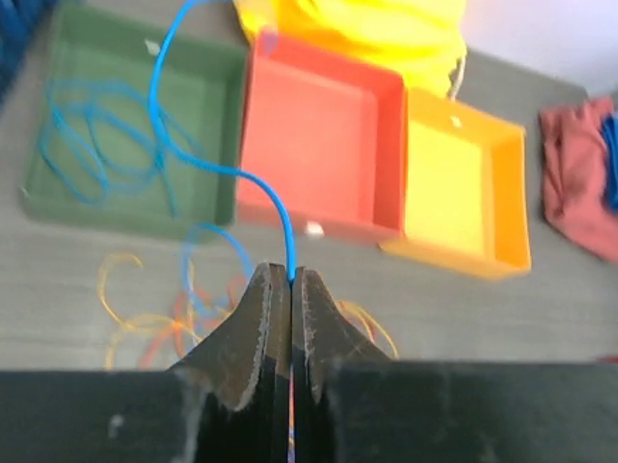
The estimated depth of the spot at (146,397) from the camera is 33 millimeters.
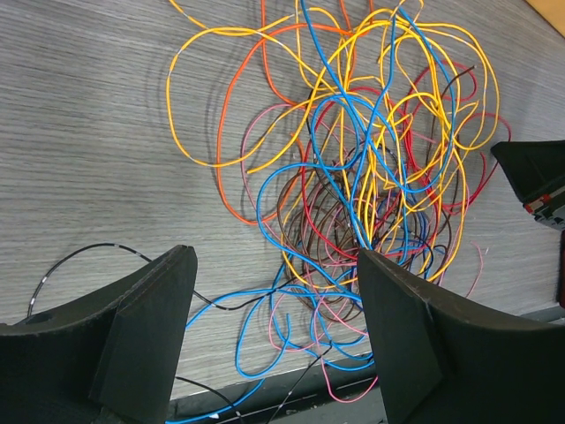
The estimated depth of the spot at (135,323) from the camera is 87 millimeters.
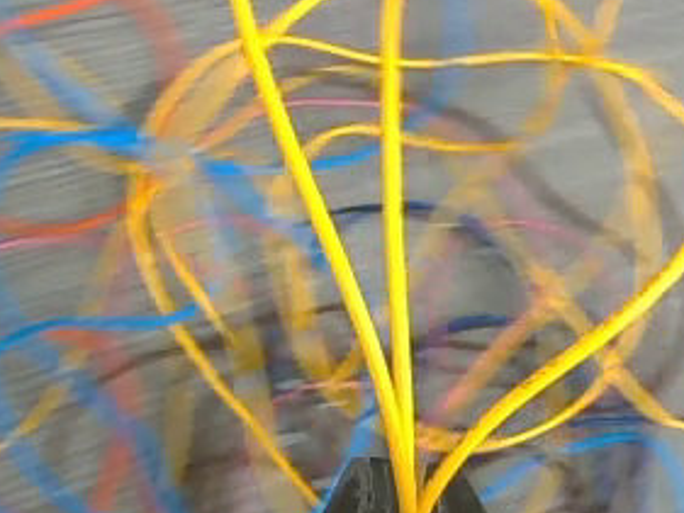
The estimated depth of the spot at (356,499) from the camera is 120 millimeters.
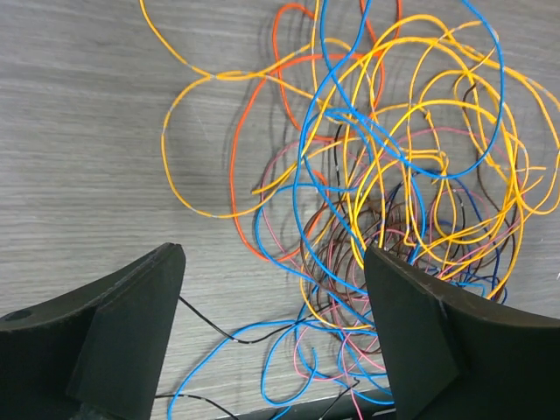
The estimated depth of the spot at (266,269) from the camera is 234 millimeters.
